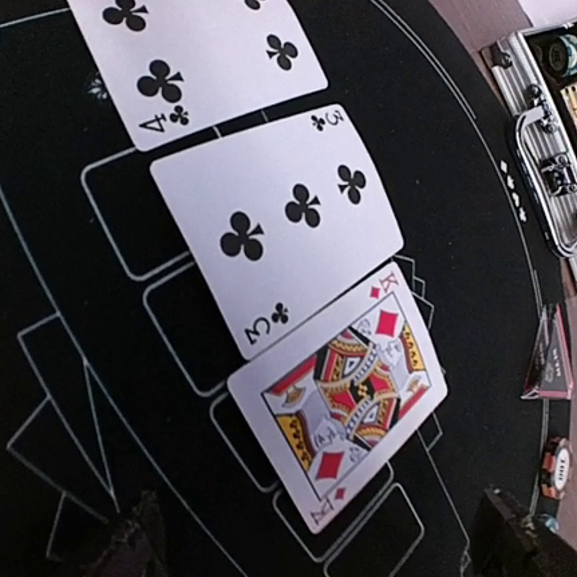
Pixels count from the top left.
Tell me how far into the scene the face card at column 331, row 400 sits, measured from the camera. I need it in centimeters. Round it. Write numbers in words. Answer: Fourteen centimetres
